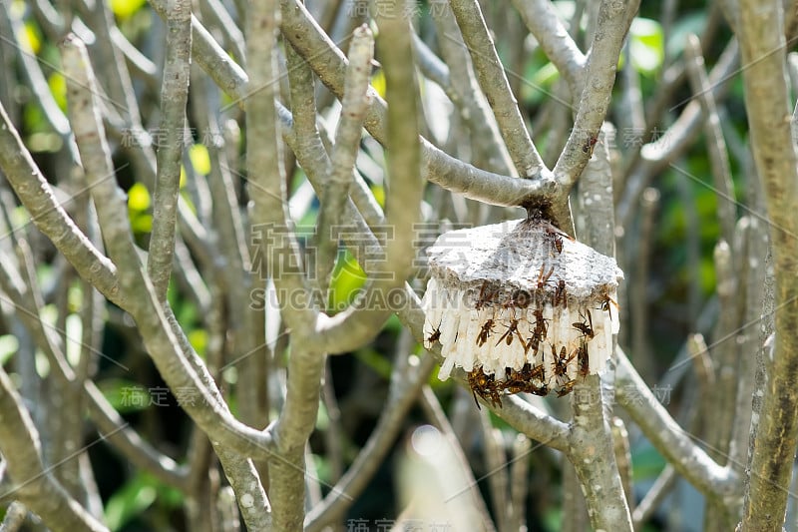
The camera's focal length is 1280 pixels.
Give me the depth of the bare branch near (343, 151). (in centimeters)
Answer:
73.8
